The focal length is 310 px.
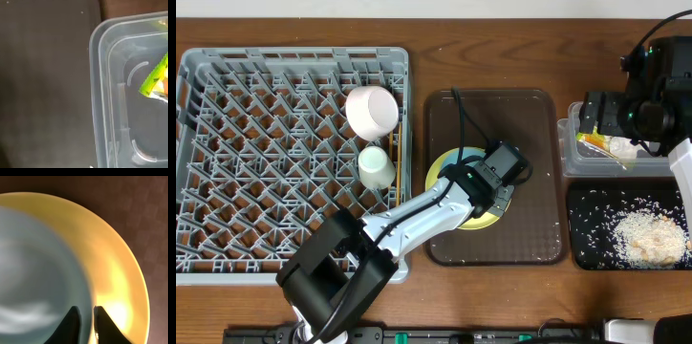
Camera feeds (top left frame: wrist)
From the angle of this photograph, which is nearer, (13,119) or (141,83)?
(141,83)

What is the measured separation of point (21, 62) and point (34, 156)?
0.331 feet

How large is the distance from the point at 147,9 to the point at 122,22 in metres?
0.110

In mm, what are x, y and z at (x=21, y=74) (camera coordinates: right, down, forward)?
(-65, -10, 340)

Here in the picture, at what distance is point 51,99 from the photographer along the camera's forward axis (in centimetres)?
32.9

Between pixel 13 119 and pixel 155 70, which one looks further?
pixel 13 119

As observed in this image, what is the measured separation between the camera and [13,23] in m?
0.347

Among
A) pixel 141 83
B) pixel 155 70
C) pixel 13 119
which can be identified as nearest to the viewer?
pixel 155 70

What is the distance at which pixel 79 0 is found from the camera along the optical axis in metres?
0.332

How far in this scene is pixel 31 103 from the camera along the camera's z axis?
0.334 metres

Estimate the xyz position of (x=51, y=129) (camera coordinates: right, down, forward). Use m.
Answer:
(-0.033, 0.048, 0.326)

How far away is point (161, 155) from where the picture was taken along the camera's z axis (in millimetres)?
296

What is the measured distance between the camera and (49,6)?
0.339 m

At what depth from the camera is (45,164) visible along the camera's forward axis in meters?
0.324

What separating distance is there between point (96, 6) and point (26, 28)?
0.261 ft

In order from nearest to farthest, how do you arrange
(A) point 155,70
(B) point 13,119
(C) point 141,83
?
(A) point 155,70, (C) point 141,83, (B) point 13,119

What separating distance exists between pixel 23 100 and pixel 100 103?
5.54 inches

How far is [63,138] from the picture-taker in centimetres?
32.3

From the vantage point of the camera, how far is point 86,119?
1.045 feet

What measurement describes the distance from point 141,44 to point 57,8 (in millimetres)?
100

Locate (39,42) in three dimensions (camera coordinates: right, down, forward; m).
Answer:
(-0.046, -0.044, 0.339)

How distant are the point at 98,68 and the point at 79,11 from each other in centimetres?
12.9
